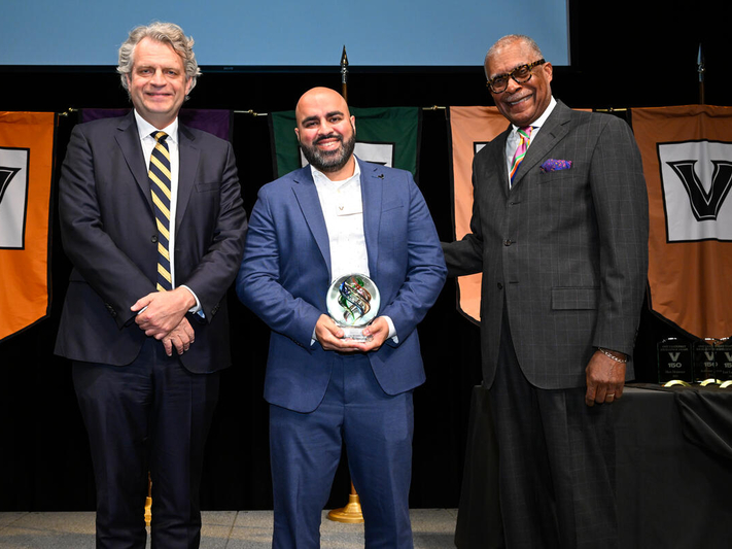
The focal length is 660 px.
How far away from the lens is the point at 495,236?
2207 mm

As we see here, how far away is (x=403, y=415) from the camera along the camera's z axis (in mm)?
2062

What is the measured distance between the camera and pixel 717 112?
14.1 feet

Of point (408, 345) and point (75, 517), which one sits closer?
point (408, 345)

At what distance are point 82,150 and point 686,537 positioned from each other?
2.64 m

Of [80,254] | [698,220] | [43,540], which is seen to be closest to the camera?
[80,254]

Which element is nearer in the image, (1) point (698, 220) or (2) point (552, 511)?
(2) point (552, 511)

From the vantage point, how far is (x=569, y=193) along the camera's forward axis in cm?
209

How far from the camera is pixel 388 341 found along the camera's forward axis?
207 cm

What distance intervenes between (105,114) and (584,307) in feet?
10.2

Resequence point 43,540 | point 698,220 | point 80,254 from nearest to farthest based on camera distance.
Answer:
point 80,254
point 43,540
point 698,220

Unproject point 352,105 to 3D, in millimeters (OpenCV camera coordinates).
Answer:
(-89, -1119, 4405)

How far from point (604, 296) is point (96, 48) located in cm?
349

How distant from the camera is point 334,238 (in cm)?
215

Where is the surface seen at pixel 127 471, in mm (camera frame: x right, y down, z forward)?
(-716, 590, 1975)

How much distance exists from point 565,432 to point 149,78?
1716mm

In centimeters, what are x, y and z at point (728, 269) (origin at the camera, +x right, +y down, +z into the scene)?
(226, -3, 421)

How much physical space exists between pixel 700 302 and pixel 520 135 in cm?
252

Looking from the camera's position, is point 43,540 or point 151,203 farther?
point 43,540

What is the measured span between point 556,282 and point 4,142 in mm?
3436

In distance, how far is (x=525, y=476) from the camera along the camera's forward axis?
7.07 ft

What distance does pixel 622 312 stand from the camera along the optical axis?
1.97 metres

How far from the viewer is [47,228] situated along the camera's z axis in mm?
3944
